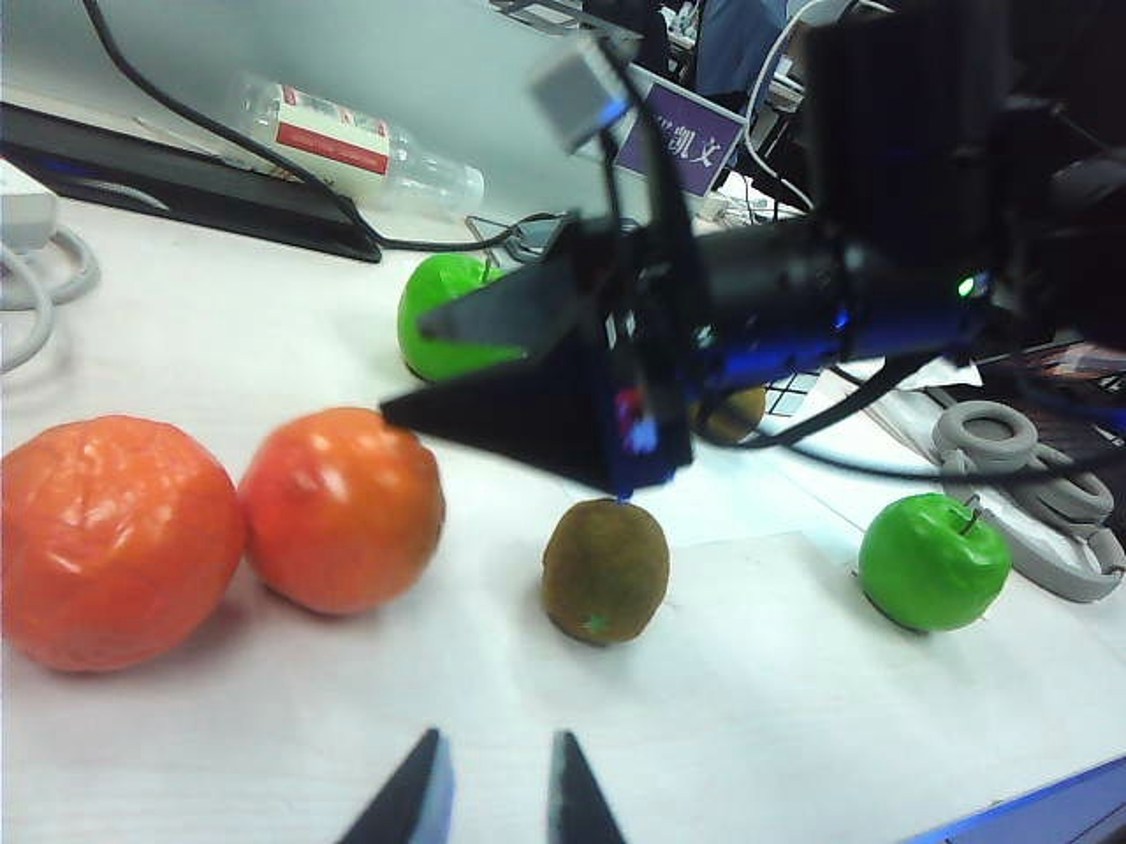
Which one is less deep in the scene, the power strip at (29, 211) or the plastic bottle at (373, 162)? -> It looks like the power strip is nearer.
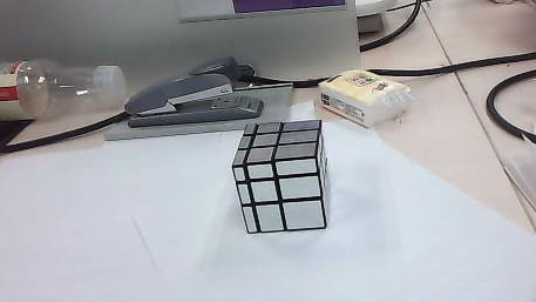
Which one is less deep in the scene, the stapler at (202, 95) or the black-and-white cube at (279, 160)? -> It looks like the black-and-white cube is nearer.
